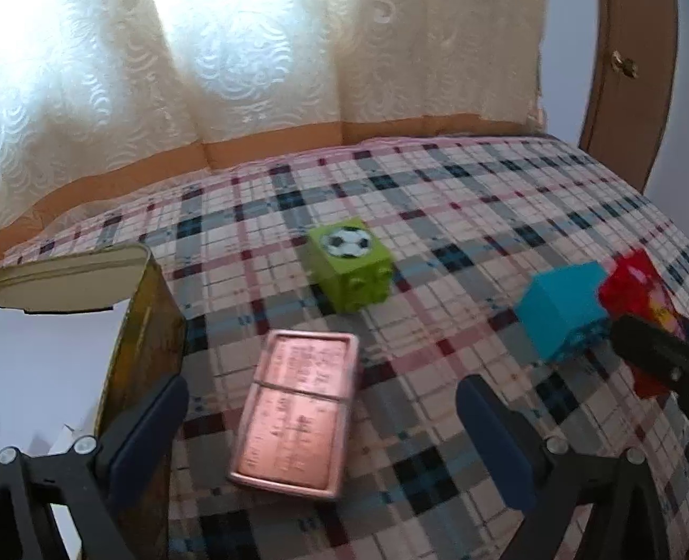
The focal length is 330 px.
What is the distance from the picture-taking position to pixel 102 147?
0.228 metres

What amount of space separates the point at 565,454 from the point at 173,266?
231 mm

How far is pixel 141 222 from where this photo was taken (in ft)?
0.792

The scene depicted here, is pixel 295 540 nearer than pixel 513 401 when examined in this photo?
Yes

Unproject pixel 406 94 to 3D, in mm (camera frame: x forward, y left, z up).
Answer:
(315, -72, 206)

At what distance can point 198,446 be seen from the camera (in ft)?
0.389

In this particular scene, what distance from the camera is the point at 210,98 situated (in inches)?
9.69

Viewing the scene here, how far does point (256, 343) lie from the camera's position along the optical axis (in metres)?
0.160

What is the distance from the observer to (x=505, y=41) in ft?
0.947

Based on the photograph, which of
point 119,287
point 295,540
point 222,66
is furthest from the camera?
point 222,66

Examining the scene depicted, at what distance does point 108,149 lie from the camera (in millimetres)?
232

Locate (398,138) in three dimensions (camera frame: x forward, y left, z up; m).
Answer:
(0.341, -0.064, 0.160)

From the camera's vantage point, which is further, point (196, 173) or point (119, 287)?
point (196, 173)

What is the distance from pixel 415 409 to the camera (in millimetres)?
135

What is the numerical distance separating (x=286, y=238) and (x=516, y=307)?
15.5 cm

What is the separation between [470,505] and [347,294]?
0.379 ft

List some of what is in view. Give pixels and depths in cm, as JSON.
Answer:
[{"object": "blue block", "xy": [563, 309], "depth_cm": 13.4}, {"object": "green football block", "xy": [351, 264], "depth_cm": 15.7}, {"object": "copper-coloured tin lid", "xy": [295, 413], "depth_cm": 11.7}, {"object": "open gold tin box", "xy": [139, 325], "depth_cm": 11.3}]

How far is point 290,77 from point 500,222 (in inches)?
8.85
